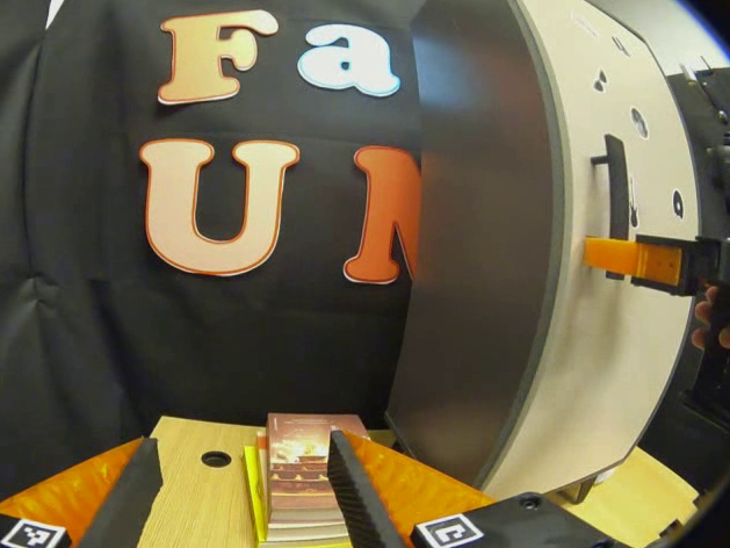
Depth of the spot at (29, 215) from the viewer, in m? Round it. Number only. 0.55
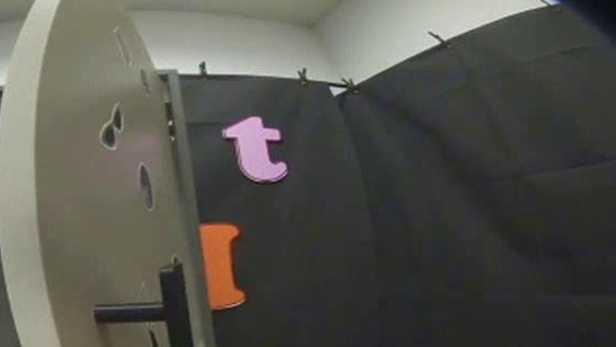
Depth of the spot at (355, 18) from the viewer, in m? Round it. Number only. 1.69
